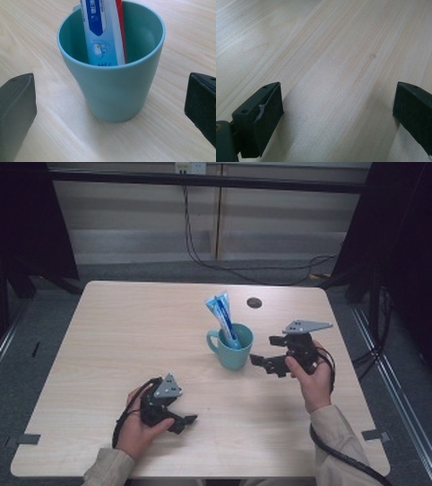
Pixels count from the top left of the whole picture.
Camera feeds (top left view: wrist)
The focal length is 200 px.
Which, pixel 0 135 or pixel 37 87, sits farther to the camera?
pixel 37 87

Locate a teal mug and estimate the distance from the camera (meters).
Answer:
[114,71], 0.132 meters

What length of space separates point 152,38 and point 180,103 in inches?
3.42

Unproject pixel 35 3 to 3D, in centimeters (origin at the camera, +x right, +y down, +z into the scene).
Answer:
(-14.9, -15.8, 38.0)

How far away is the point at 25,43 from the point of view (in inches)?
12.04

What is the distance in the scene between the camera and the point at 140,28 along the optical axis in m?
0.186

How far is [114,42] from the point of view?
0.159 metres

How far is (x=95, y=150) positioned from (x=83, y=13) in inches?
5.16

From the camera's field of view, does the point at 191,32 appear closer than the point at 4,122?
No

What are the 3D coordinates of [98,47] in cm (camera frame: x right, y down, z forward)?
(-0.8, -2.7, 15.7)

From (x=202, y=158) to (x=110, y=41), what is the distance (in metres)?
0.136

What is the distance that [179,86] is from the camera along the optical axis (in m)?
0.237

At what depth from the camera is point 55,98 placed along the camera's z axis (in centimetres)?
23.7

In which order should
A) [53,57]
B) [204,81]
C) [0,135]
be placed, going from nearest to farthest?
[0,135], [204,81], [53,57]

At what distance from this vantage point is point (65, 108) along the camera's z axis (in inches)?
8.99

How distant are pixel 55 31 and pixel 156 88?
0.192 metres

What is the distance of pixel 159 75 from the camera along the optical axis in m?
0.249

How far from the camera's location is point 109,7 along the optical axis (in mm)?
148
